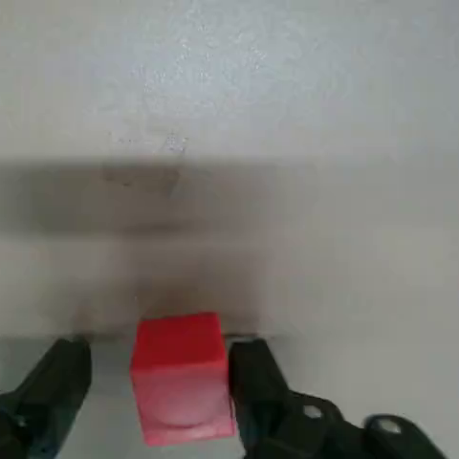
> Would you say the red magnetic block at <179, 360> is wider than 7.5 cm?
no
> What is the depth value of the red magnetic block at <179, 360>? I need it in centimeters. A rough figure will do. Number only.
13
